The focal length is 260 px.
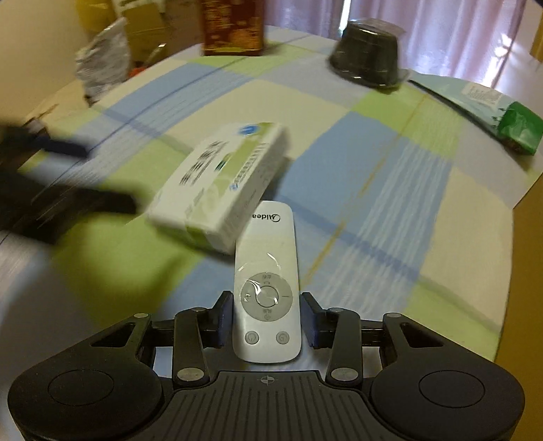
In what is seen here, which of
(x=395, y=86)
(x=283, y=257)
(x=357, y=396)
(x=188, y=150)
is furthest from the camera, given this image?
(x=395, y=86)

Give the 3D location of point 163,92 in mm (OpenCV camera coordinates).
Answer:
(-152, -185, 322)

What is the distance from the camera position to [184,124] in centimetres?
27.3

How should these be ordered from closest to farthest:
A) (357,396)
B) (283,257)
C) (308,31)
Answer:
(357,396) → (283,257) → (308,31)

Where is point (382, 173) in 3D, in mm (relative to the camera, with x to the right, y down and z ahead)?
(107, -46, 236)

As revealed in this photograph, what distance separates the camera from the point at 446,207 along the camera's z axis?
216mm

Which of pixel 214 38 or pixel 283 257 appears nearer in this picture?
pixel 283 257

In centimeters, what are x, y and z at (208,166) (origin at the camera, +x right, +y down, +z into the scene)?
(-4.7, -4.1, 19.1)

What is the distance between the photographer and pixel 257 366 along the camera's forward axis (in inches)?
4.93

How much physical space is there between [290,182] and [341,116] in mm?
129

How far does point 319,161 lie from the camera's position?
24.1 cm

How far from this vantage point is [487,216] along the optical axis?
213 mm

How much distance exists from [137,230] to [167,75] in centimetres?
29.7

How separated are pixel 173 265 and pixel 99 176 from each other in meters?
0.14

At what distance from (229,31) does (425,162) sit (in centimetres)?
36.0

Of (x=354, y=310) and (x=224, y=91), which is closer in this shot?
(x=354, y=310)

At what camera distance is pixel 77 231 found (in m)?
0.19

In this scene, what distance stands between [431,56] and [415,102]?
3.297 feet

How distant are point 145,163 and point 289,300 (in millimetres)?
195

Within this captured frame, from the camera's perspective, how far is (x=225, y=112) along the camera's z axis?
11.25 inches

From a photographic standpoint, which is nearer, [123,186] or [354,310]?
[354,310]

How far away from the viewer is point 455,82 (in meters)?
0.35

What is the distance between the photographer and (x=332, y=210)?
8.20 inches
